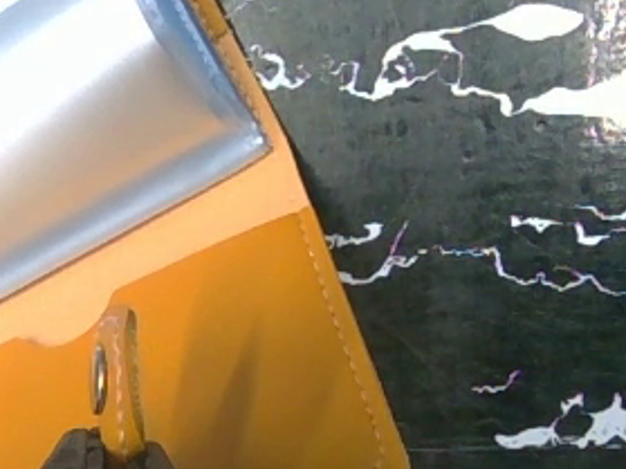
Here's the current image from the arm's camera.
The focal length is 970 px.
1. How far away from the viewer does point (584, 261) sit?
0.199 meters
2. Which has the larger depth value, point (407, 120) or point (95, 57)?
Point (407, 120)
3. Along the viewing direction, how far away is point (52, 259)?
0.190 meters
